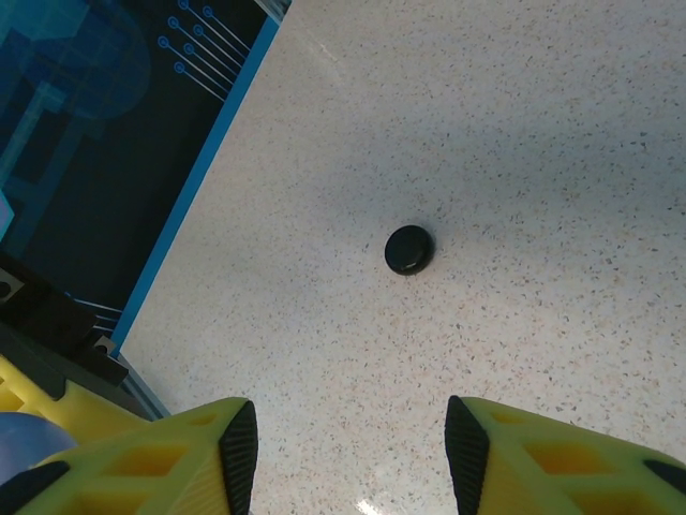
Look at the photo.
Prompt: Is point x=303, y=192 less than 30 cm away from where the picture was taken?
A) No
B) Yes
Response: A

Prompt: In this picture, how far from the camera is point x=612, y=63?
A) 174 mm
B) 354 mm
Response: B

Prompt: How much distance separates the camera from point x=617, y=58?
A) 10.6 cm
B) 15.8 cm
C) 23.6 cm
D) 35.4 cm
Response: D

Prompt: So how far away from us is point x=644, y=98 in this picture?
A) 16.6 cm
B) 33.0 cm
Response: B

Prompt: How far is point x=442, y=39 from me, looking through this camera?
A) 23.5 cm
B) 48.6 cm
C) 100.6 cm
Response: B

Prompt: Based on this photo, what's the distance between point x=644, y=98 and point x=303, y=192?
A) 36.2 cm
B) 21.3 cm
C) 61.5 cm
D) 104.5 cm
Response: A

